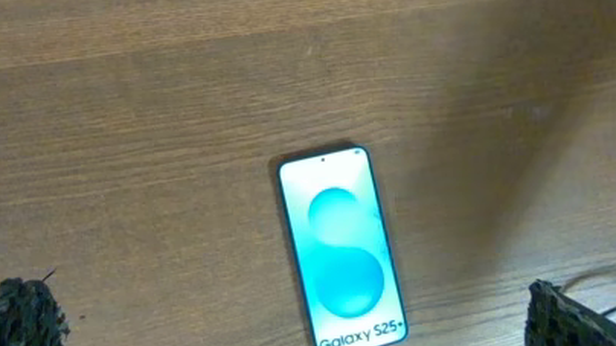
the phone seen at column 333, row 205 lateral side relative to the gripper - right
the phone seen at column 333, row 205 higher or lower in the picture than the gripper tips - higher
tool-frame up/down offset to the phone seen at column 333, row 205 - 5.8 in down
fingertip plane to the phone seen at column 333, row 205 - 10.1 in
